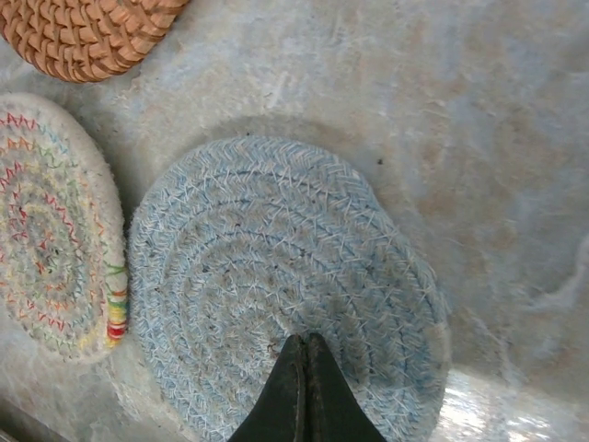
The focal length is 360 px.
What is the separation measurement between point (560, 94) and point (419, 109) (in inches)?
0.99

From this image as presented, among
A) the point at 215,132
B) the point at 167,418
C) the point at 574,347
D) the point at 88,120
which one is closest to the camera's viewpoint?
the point at 574,347

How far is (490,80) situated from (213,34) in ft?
0.223

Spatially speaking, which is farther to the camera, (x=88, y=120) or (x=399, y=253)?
(x=88, y=120)

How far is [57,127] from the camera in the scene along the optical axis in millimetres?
119

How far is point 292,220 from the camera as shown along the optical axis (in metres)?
0.089

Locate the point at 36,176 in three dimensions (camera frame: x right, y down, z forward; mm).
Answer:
(-96, -17, 131)

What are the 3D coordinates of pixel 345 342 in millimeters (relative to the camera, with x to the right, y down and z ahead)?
(12, 30, 89)

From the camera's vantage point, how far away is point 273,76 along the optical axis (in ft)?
0.292

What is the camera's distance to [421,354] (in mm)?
83

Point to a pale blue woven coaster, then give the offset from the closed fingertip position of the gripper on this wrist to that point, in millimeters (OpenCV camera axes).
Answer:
(277, 277), offset (-7, -20, -1)

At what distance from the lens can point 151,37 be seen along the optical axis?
0.096 m

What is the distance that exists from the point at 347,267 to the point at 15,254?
148 mm

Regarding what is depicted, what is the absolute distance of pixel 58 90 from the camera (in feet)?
0.411

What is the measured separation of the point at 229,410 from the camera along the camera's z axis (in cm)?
11.5

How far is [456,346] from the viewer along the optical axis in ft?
0.274

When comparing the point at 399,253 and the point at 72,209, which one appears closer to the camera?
the point at 399,253

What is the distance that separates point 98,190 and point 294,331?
2.99 inches
